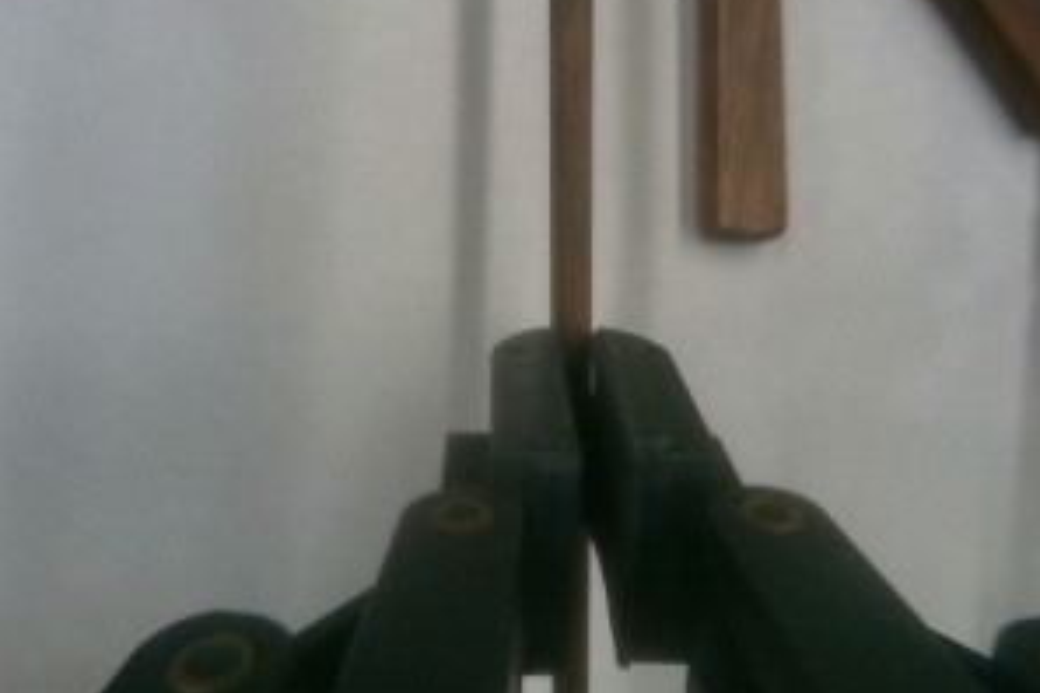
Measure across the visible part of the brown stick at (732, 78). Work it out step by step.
Real span: about 1.5 cm
Opposite edges: (702, 78), (782, 78)
Span in the image = 782 - 702 = 80 px
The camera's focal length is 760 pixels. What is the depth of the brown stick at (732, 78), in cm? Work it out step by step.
Distance from the camera = focal length * real span / span in the image = 760 * 1.5 / 80 = 14.2 cm
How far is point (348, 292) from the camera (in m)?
0.142
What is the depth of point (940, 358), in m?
0.154
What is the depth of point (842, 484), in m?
0.152
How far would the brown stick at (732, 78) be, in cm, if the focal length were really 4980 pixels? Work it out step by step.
Distance from the camera = focal length * real span / span in the image = 4980 * 1.5 / 80 = 93.4 cm
